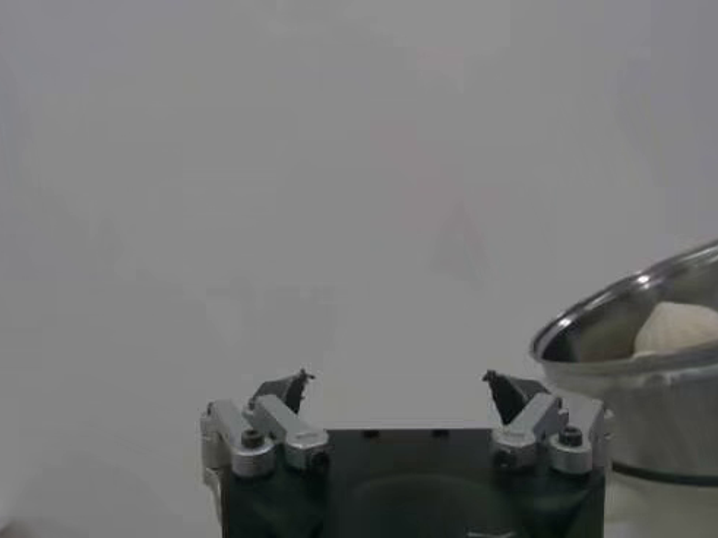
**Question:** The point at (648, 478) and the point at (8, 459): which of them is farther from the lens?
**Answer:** The point at (8, 459)

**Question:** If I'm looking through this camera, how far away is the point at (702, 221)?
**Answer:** 56.2 centimetres

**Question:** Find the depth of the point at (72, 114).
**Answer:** 56.6 centimetres

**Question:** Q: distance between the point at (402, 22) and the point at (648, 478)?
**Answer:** 51.2 centimetres

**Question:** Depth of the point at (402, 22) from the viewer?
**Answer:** 55.9 centimetres

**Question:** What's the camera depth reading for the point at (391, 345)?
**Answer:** 57.9 centimetres

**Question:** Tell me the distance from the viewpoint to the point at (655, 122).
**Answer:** 56.0 centimetres

